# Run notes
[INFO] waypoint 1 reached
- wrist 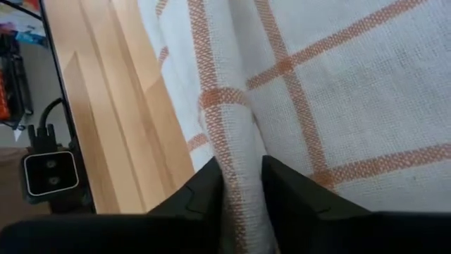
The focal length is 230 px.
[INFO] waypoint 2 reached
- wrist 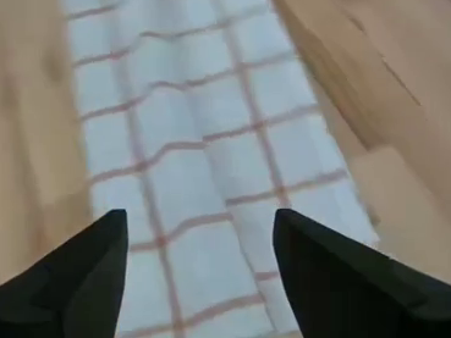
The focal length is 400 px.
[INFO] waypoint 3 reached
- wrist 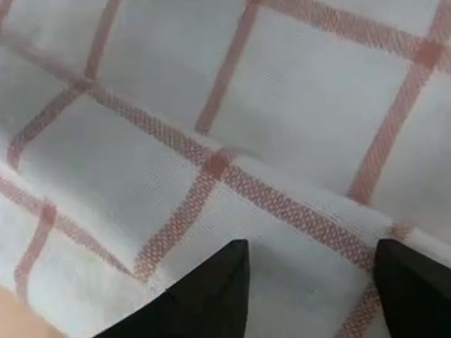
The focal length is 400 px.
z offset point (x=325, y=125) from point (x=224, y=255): 3 centimeters.
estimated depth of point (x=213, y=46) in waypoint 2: 36 centimeters.
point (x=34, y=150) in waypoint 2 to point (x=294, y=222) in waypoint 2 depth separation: 22 centimeters.
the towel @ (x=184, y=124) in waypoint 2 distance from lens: 33 centimeters.
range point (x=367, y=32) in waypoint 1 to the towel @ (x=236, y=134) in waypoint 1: 7 centimeters.
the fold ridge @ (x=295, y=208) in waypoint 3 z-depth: 11 centimeters.
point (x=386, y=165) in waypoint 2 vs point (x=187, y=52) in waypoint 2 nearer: Point (x=386, y=165) in waypoint 2.
